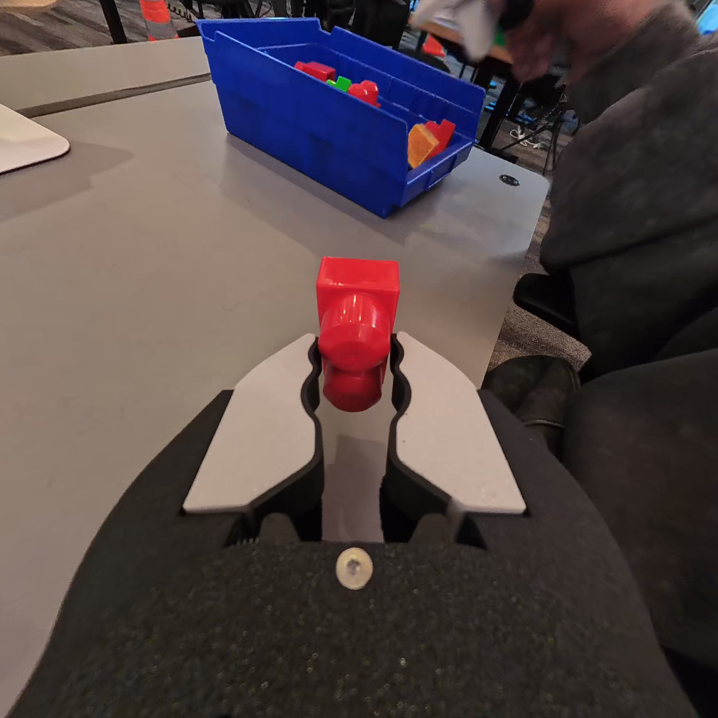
How far is point (300, 160) from where the picture was taken?
Answer:
From where the picture was taken, point (300, 160) is about 14.8 in away.
What distance is there between point (479, 321) and point (593, 654)?
Answer:
The vector from point (479, 321) to point (593, 654) has a length of 11.0 in.
I need to know which is nearer the camera, point (192, 410) or point (611, 282).
Answer:
Looking at point (192, 410) and point (611, 282), what sits nearer the lens is point (192, 410).
Could you work out the distance between point (611, 282) and point (648, 417)?
Answer:
The Euclidean distance from point (611, 282) to point (648, 417) measures 5.1 in.
Based on this photo, what's the distance between point (192, 410) and point (654, 261)?
Answer:
As the crow flies, point (192, 410) to point (654, 261) is 14.8 in.
Point (593, 654) — depth?
Answer:
Looking through the camera, point (593, 654) is about 1.6 in away.
Verify: point (648, 417) has smaller depth from the camera than point (479, 321).
Answer:
Yes
